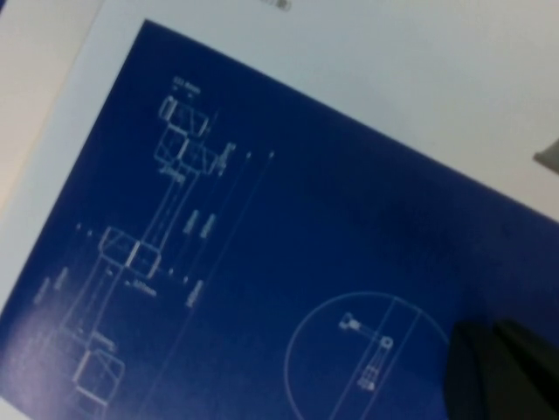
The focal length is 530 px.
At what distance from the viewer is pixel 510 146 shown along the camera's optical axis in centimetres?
11.1

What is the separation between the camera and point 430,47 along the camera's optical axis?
11.4 centimetres

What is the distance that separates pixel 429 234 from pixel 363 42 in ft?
0.14

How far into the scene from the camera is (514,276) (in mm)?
110

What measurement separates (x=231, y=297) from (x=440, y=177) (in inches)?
2.04

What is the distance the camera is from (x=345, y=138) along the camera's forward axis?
0.12 m

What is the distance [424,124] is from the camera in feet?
0.37

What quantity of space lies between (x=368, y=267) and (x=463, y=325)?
0.02m

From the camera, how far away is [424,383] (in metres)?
0.11

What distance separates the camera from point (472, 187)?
11.2 cm

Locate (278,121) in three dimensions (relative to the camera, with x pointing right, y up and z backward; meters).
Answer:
(0.000, 0.022, -0.118)

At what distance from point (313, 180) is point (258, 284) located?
0.03m

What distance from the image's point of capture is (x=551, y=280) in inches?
4.30

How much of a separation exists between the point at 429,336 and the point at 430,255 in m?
0.02

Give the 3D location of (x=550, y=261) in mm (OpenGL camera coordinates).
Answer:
(56, -8, -109)

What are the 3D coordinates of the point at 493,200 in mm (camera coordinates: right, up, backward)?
(45, 4, -111)

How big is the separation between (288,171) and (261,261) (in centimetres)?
2.1

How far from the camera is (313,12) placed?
0.388ft
